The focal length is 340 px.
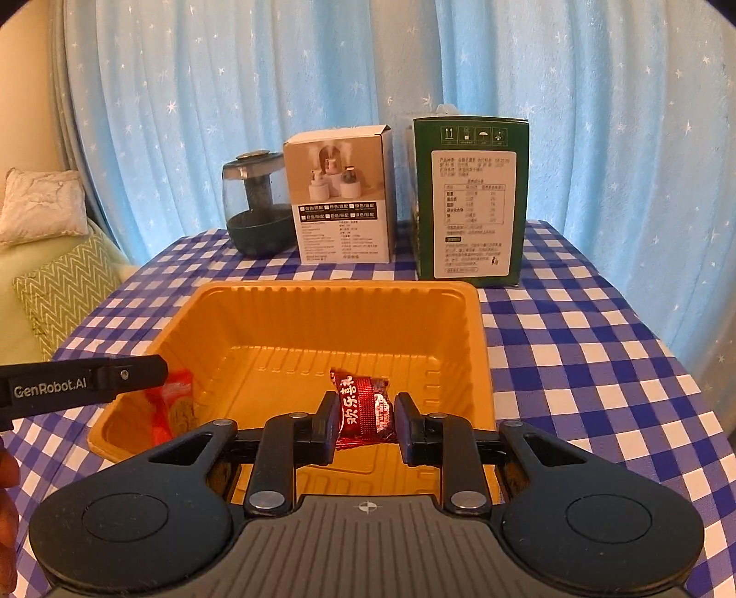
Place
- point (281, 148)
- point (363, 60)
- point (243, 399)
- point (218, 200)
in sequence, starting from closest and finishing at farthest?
point (243, 399)
point (363, 60)
point (281, 148)
point (218, 200)

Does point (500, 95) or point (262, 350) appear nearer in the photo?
point (262, 350)

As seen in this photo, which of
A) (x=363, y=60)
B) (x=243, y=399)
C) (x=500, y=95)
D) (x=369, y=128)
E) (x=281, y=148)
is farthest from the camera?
(x=281, y=148)

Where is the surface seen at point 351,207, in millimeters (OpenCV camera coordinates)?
(-21, -150, 447)

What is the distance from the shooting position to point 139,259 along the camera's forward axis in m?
1.201

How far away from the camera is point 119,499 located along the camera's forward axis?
0.153 ft

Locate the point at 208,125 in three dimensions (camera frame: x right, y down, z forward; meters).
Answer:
(-0.432, -0.525, 0.754)

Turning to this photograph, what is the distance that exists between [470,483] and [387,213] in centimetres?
42.4

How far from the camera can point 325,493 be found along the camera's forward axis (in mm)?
217

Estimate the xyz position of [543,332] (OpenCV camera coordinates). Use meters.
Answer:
(0.185, 0.015, 0.328)

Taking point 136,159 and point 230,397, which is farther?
point 136,159

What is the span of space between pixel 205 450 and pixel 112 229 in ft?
5.014

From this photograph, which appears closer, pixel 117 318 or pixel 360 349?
pixel 360 349

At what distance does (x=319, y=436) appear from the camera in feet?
0.297

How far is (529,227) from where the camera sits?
569 mm

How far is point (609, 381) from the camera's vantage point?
263mm

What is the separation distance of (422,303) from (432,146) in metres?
0.166

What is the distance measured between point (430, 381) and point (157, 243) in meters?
1.233

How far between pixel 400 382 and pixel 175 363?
20.5 centimetres

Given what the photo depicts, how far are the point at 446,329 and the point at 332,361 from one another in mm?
109

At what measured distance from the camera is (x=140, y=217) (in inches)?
41.53

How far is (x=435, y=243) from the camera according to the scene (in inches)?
14.92

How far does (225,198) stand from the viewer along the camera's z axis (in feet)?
1.682
